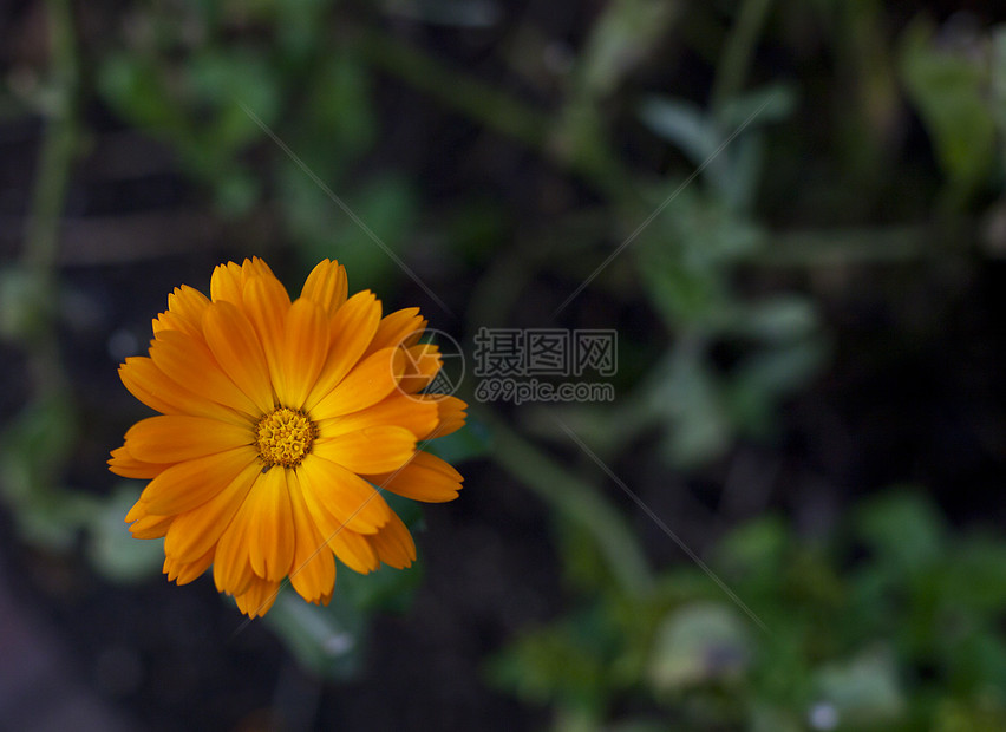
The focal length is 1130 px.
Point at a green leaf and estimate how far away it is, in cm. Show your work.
Location: (951, 106)
Edges: (918, 21), (980, 183)
Size in the image = sqrt((980 - 918)^2 + (183 - 21)^2) = 173 px
Real size ≈ 4.2 cm
Distance from the camera = focal length * real size / size in the image = 1130 * 4.2 / 173 = 27.4 cm
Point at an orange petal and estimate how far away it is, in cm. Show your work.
Location: (308, 550)
Edges: (293, 470), (319, 601)
Size in the image = sqrt((319 - 293)^2 + (601 - 470)^2) = 134 px
Real size ≈ 2.2 cm
Distance from the camera = focal length * real size / size in the image = 1130 * 2.2 / 134 = 18.6 cm
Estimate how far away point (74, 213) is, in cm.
36.3
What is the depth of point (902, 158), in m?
0.340
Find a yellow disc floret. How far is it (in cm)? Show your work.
Location: (285, 437)
Edges: (259, 456), (309, 419)
Size in the image = sqrt((309 - 259)^2 + (456 - 419)^2) = 62 px
Real size ≈ 1.2 cm
Distance from the camera = focal length * real size / size in the image = 1130 * 1.2 / 62 = 21.9 cm
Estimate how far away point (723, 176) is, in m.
0.286
